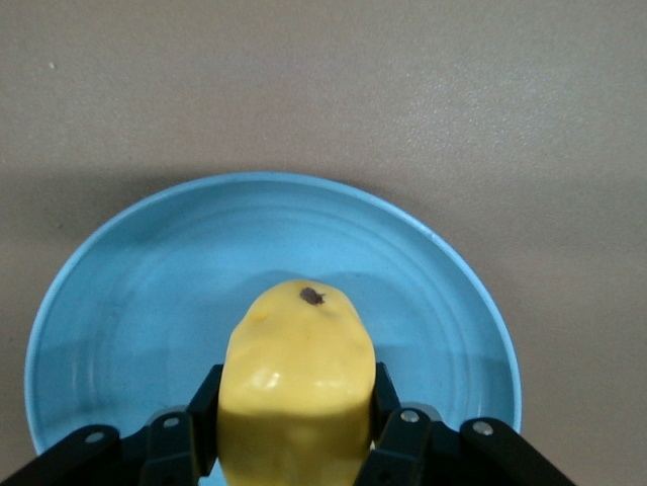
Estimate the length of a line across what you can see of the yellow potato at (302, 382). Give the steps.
Physical span: about 5.0 cm
Opposite edges: (219, 382), (374, 382)
Apparent span = 374 - 219 = 155 px
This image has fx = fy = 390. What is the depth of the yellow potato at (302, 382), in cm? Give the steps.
Depth = focal length * physical span / apparent span = 390 * 5.0 / 155 = 12.6 cm
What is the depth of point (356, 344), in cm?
12.9
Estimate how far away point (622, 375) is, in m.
0.174
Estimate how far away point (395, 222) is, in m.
0.143
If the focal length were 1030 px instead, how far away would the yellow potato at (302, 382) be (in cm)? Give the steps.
Depth = focal length * physical span / apparent span = 1030 * 5.0 / 155 = 33.2 cm
